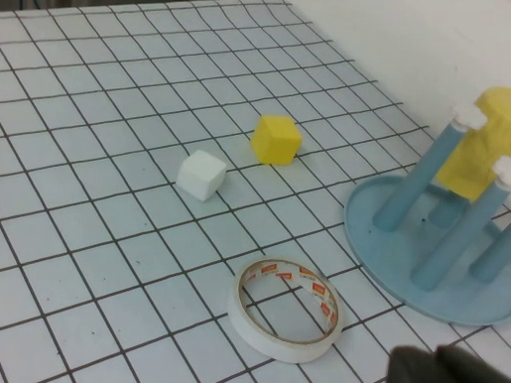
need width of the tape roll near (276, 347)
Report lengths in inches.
I'd say 3.4 in.
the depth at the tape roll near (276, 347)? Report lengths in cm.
Its depth is about 43.1 cm.
